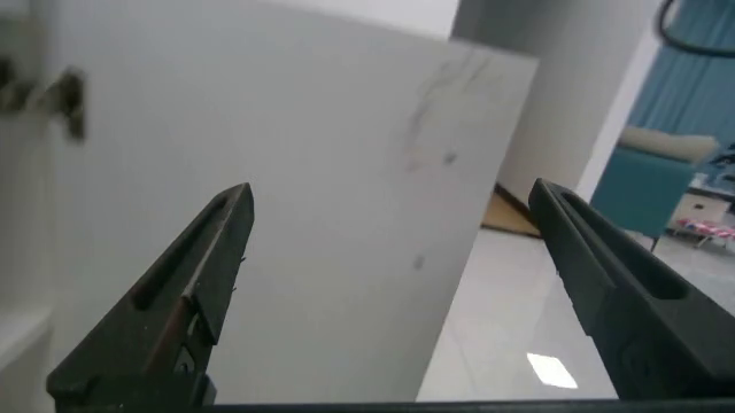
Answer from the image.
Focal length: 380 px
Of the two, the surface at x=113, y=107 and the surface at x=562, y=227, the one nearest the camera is the surface at x=562, y=227.
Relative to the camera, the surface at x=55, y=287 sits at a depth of 40.3 cm.
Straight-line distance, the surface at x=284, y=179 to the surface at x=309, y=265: 10.4 cm.
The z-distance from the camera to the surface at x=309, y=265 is 43.2 cm.
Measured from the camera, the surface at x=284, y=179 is 39.5 cm away.
